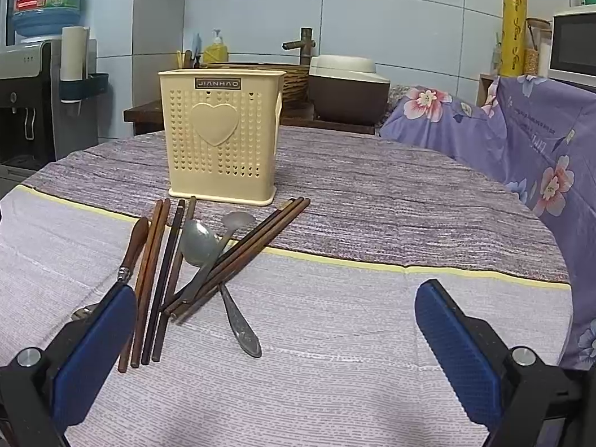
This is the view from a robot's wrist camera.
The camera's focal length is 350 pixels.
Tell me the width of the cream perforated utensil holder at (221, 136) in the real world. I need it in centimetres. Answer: 13.4 centimetres wide.
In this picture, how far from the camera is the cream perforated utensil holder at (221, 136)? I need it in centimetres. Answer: 39.0 centimetres.
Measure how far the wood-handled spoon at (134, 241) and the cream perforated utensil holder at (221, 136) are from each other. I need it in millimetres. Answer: The distance is about 156 millimetres.
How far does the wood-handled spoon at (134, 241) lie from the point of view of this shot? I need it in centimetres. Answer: 30.6 centimetres from the camera.
